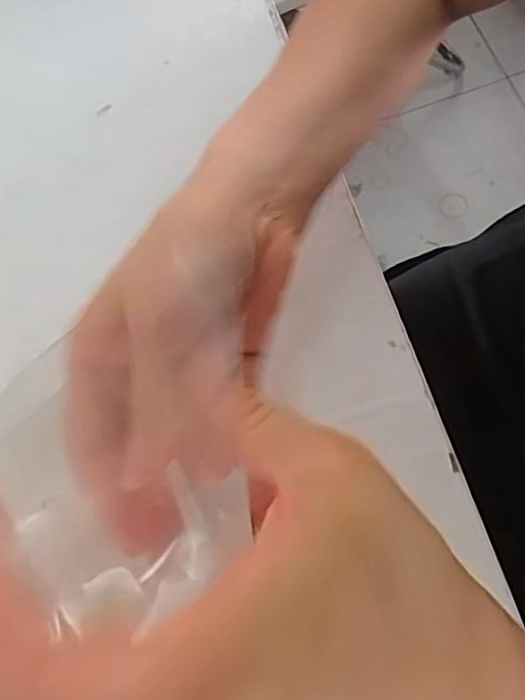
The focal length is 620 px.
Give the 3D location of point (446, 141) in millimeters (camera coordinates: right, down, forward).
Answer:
(348, -395, 1074)

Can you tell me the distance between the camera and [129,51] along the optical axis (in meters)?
0.393

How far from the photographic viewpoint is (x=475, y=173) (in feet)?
3.504

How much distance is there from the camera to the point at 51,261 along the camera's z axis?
36.3cm

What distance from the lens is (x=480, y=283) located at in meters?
0.457

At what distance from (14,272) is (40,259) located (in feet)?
0.049

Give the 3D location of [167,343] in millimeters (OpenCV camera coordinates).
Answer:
(-30, -6, 215)

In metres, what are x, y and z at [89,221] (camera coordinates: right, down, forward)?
(-0.098, -0.078, 0.364)

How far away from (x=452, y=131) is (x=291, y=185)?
3.155ft

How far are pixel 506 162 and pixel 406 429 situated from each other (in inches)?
36.68

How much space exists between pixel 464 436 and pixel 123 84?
1.110 feet

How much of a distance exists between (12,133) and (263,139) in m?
0.216

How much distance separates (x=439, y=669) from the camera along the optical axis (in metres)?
0.184

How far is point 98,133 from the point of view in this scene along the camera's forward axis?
0.377 metres

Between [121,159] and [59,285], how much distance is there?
0.266 feet

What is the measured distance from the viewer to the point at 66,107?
0.384 metres

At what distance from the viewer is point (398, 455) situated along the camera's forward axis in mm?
302

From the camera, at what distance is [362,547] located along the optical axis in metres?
0.176
